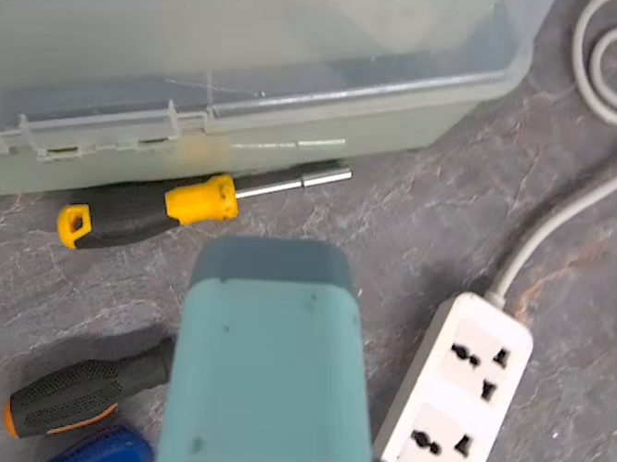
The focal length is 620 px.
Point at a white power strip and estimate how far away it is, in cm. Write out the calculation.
Location: (458, 391)
Edges: (393, 404), (491, 446)
Size in the image = sqrt((491 - 393)**2 + (446 - 404)**2) = 107 px
Physical size ~ 5.5 cm
Depth = focal length * physical size / size in the image = 620 * 5.5 / 107 = 31.9 cm
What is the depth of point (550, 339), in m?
0.382
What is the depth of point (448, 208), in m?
0.407
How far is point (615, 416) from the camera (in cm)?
36.8
